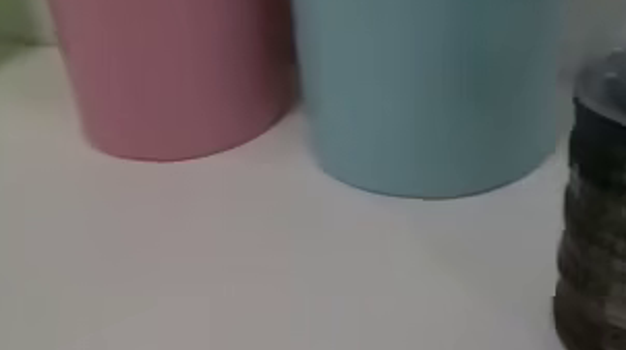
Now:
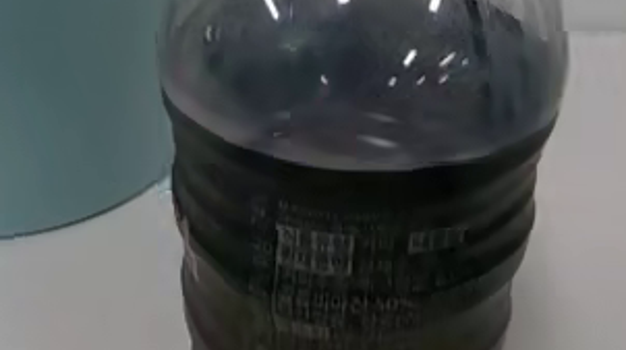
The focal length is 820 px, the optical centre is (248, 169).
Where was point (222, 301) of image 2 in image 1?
[592, 203]
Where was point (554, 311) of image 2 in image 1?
out of view
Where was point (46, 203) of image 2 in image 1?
[450, 178]
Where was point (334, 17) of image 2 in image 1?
out of view
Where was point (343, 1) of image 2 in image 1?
out of view
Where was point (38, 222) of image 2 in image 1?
[442, 189]
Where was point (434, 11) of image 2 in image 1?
out of view
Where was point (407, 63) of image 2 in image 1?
out of view
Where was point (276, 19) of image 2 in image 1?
out of view
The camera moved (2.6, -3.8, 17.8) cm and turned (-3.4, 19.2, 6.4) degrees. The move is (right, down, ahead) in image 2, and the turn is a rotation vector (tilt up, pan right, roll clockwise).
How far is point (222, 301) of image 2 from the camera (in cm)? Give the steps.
In image 1: (592, 203)
Lens distortion: small
With the camera's turn undone = (592, 203) rotated by (3.4, -19.2, -6.4) degrees = (298, 132)
Disparity in y = 132 - 301 = -169 px
Pixels from centre = 132 - 169 = -37 px
Depth = (focal length * move down - pixels from centre * move ahead) / disparity = (820 * (-3.8) - (-37) * 17.8) / (-169) = (-3116 - (-658.6)) / (-169) = -2457.4 / (-169) = 14.5 cm
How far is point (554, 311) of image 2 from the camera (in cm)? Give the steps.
In image 1: out of view, so can't triangulate
Depth by eye ~ 25.3 cm
